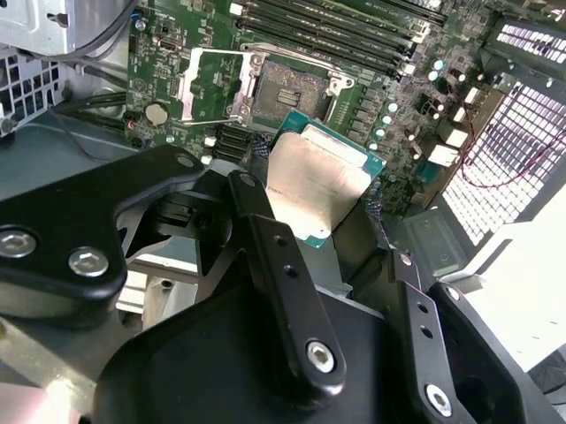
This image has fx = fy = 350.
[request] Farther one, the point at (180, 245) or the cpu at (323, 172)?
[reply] The point at (180, 245), it's more distant.
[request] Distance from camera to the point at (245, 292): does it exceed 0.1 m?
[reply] Nope
